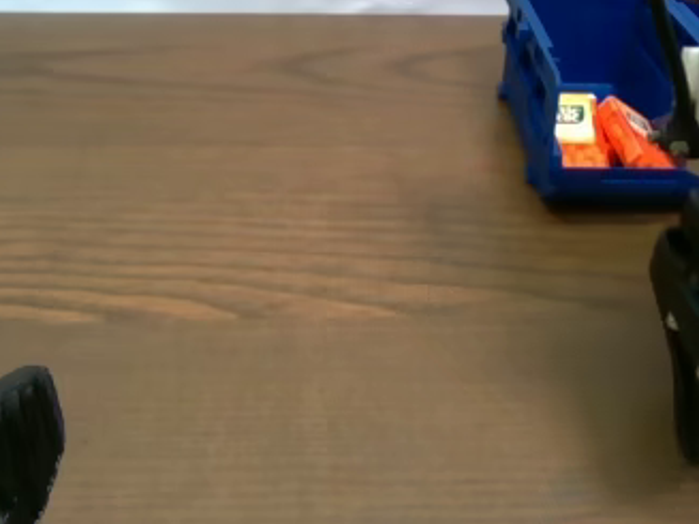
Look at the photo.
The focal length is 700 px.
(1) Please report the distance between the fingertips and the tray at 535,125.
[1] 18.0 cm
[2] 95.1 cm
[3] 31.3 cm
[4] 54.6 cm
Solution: 3
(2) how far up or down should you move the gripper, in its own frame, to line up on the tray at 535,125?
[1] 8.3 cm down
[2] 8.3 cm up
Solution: 1
